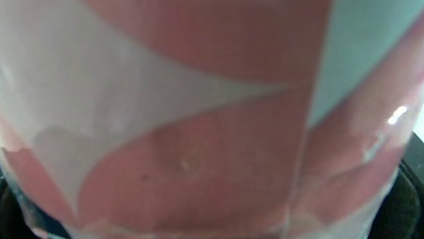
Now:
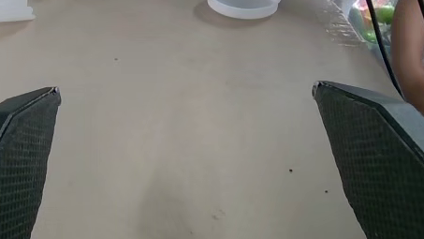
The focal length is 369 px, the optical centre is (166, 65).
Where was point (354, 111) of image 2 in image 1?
on the gripper
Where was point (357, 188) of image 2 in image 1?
on the gripper
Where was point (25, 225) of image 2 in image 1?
on the gripper
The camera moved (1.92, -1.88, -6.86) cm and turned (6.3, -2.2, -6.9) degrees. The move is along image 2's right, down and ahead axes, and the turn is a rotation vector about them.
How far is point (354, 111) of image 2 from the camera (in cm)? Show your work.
Same point in image 1: it moves with the camera, so can't triangulate
Depth ≈ 8.2 cm
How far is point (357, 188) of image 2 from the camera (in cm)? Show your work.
Same point in image 1: it moves with the camera, so can't triangulate
Depth ≈ 8.1 cm
